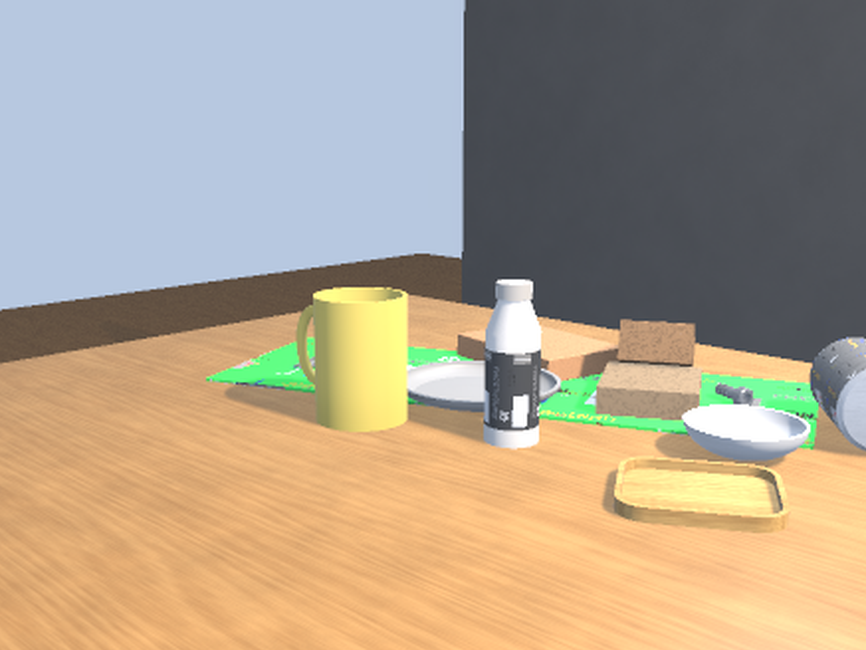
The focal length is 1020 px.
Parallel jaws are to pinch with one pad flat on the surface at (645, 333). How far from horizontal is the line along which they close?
About 22 deg

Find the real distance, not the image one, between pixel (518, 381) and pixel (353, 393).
About 14.6 cm

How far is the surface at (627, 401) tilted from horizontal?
About 90 deg

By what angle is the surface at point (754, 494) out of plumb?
About 90 deg

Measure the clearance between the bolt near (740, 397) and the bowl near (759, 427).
About 8.2 cm

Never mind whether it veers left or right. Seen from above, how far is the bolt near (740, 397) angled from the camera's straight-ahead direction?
About 25 deg

